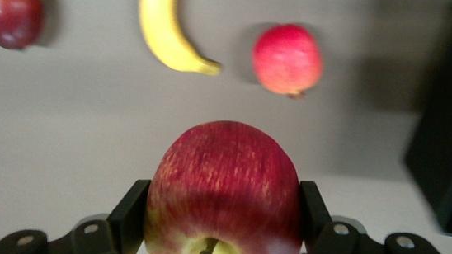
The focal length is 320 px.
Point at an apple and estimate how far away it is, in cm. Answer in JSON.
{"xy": [223, 214], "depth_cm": 11.9}
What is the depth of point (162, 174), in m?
0.133
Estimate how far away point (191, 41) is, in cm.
39.4
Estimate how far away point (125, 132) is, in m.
0.433
